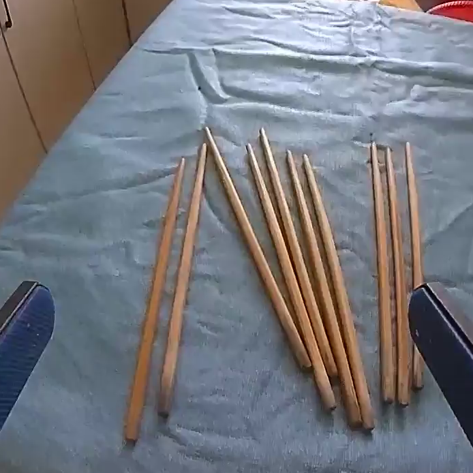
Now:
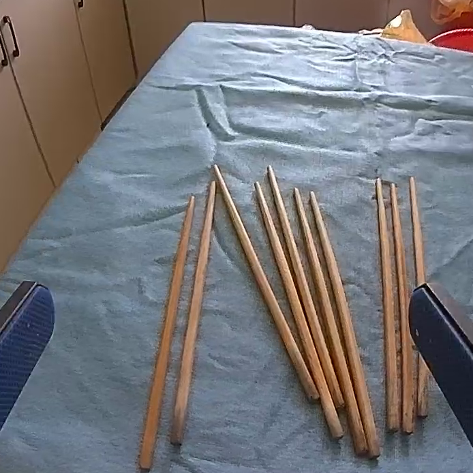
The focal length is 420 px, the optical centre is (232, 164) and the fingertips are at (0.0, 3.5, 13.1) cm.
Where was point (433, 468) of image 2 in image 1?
[428, 442]
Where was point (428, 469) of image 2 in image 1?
[422, 444]
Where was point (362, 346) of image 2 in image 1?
[356, 313]
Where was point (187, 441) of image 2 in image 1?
[174, 412]
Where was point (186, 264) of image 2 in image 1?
[176, 227]
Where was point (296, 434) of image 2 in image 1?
[287, 404]
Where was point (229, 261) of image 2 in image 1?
[219, 223]
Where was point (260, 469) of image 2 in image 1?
[249, 441]
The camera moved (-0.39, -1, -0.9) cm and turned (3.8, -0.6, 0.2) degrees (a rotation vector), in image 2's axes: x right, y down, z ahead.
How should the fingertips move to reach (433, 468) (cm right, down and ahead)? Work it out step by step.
Match in image 1: (428, 442)
Lens distortion: too large to triangulate
Depth by eye: about 18.7 cm
Right of the camera: about 12.5 cm
Down from the camera: about 18.9 cm
From the fingertips = (right, down, depth) - fingertips = (12.5, 18.9, 18.7) - (0.0, 3.5, 13.1) = (12.5, 15.4, 5.6) cm
Between the fingers? no
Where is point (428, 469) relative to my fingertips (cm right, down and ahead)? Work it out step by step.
Match in image 1: (422, 444)
Lens distortion: too large to triangulate
Depth by eye: about 18.6 cm
Right of the camera: about 12.1 cm
Down from the camera: about 18.8 cm
From the fingertips = (right, down, depth) - fingertips = (12.1, 18.8, 18.6) - (0.0, 3.5, 13.1) = (12.1, 15.3, 5.5) cm
Between the fingers? no
